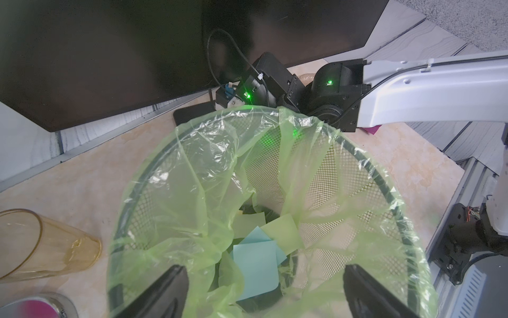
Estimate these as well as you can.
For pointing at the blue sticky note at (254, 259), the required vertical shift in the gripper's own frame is down.
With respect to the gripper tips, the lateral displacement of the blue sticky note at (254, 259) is 0.5 cm to the left.
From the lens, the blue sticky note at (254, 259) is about 28.5 cm away.
